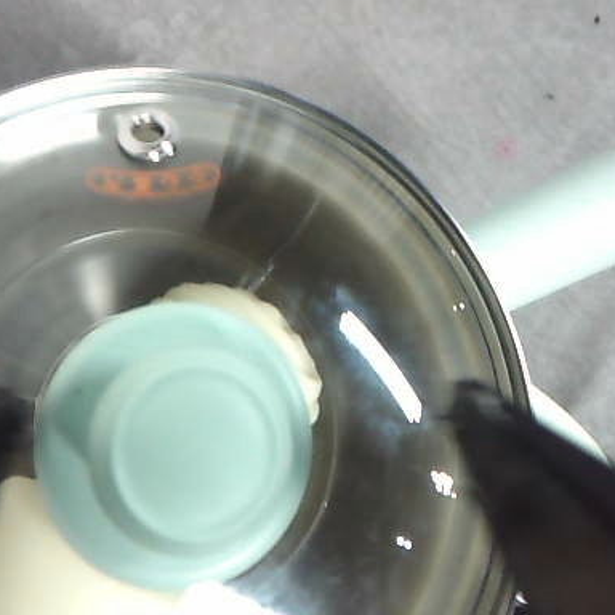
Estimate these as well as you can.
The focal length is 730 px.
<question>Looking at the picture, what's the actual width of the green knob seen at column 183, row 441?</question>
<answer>Probably around 47 millimeters.</answer>
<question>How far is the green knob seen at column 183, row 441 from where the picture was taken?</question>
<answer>Around 105 millimeters.</answer>
